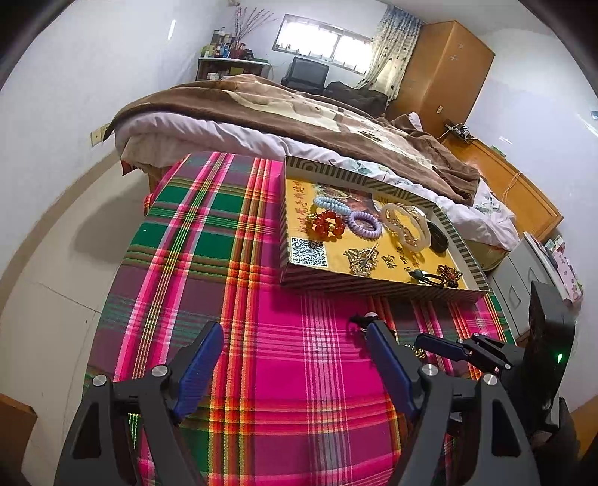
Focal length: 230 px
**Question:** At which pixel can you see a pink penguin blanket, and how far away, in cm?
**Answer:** This photo doesn't show any pink penguin blanket.

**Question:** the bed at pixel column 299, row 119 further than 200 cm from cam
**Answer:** No.

